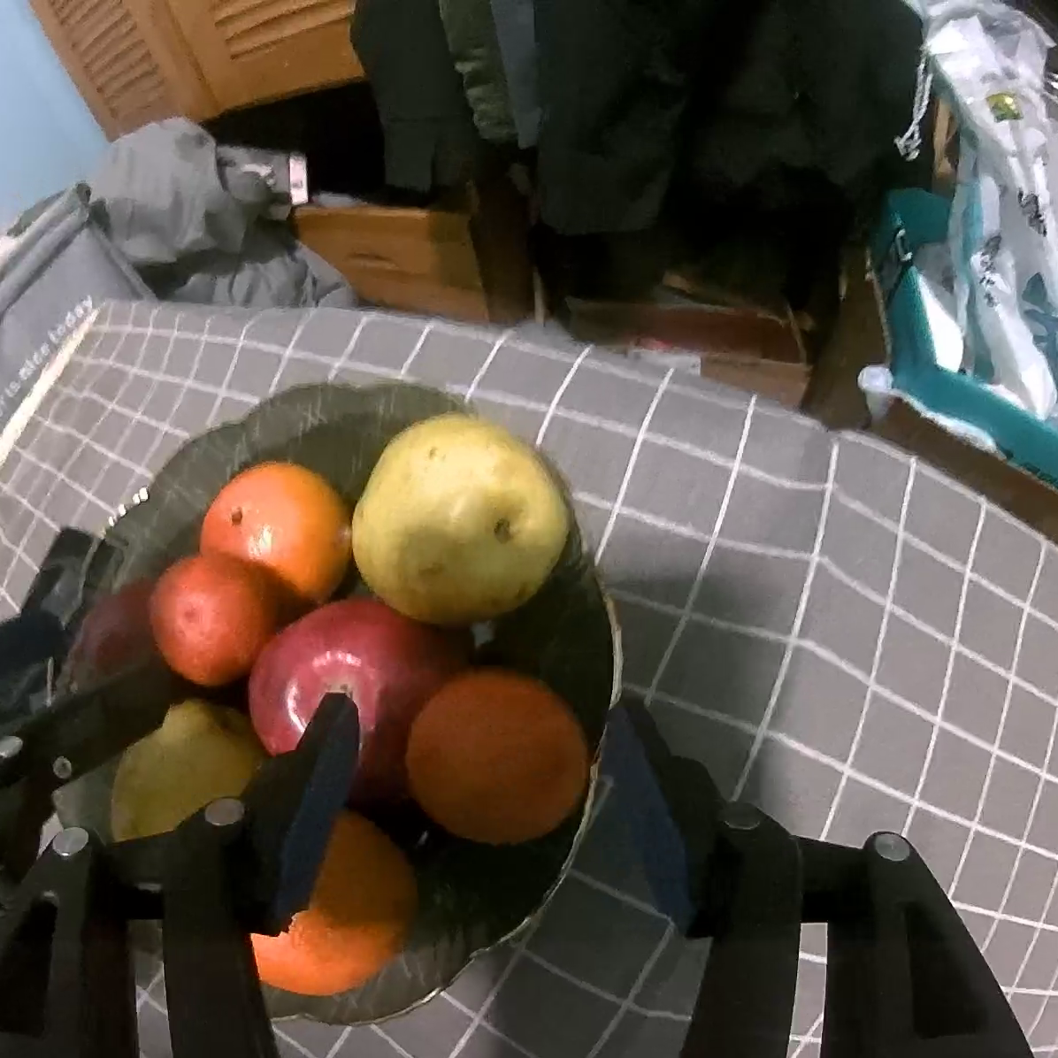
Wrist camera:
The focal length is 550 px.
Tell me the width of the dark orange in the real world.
46 mm.
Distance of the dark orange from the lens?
122 mm.
